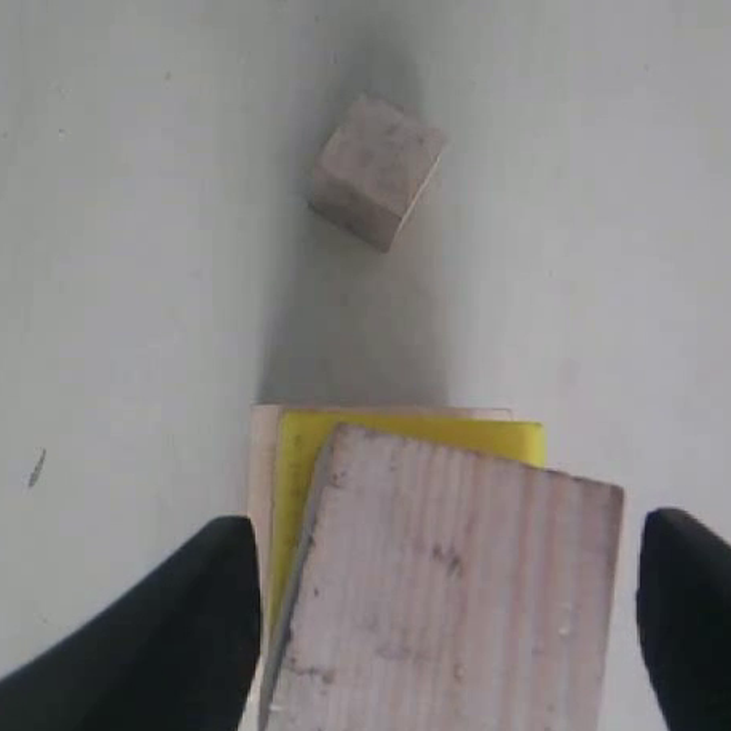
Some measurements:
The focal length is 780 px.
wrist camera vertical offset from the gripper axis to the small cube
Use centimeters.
3.8 cm up
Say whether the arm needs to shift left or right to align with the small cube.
Left
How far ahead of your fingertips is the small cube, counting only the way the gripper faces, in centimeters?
Approx. 21.1 cm
